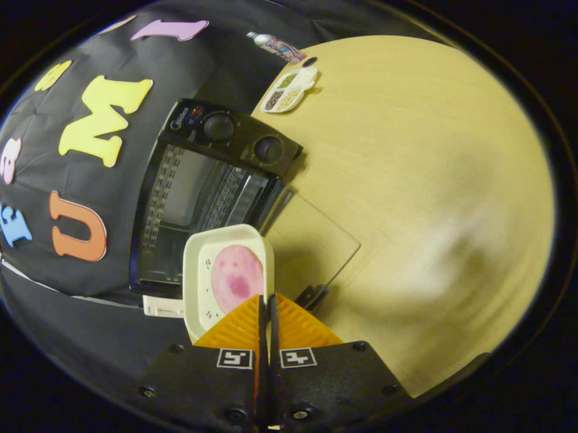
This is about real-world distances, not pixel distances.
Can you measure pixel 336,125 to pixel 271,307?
10.6 inches
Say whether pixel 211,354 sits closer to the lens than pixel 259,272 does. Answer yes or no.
yes
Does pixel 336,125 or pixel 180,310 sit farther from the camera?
pixel 180,310
